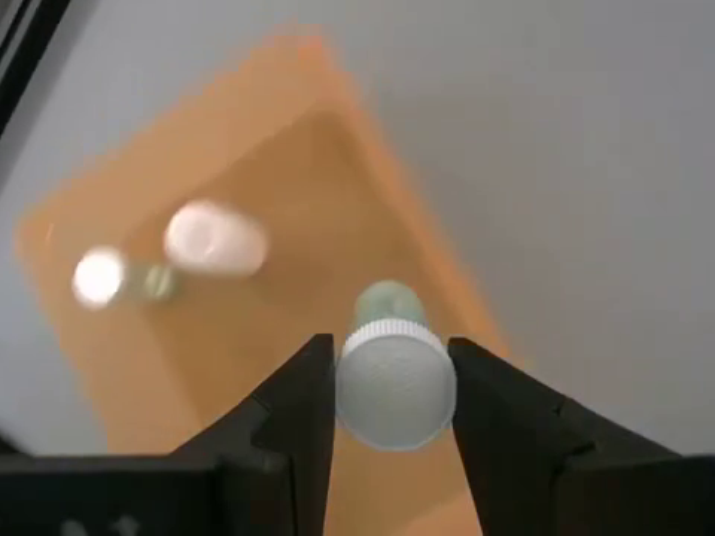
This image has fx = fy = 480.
- Q: distance between the white-capped medicine bottle seen at (393, 386) and the spot at pixel (309, 182), in meters? Leave out the unit.
= 0.213
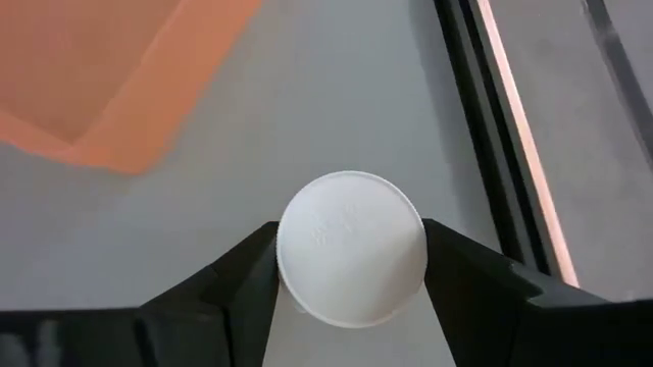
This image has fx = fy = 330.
- Q: distance between the spot at pixel (478, 320) and the small bottle seen at (351, 262), in meters? Leave out the unit.
= 0.034
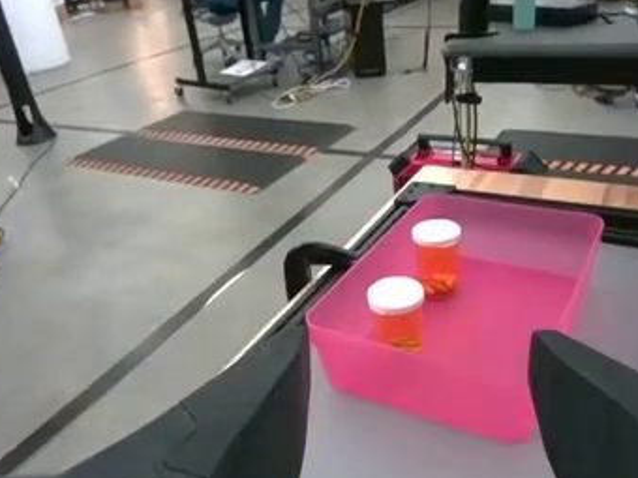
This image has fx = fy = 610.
- Q: distance between the pink bin seen at (485, 345) and the spot at pixel (40, 25), in meters? Leave out the unit.
= 5.255
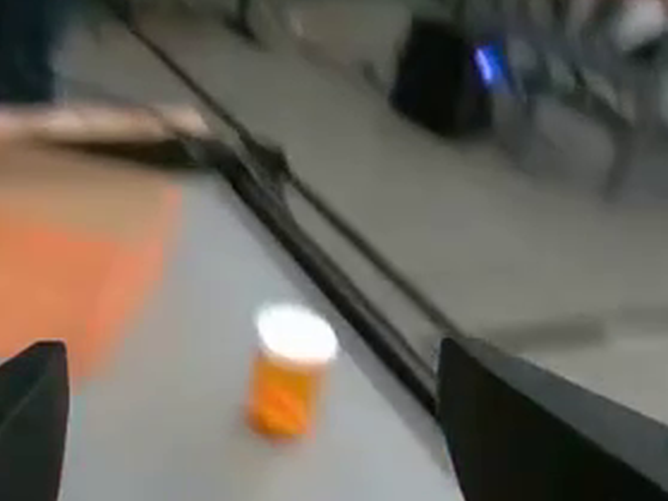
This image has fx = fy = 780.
- Q: distance between the orange bottle seen at (290, 372) and the spot at pixel (506, 94), in meters? Leave out the unit.
= 3.168
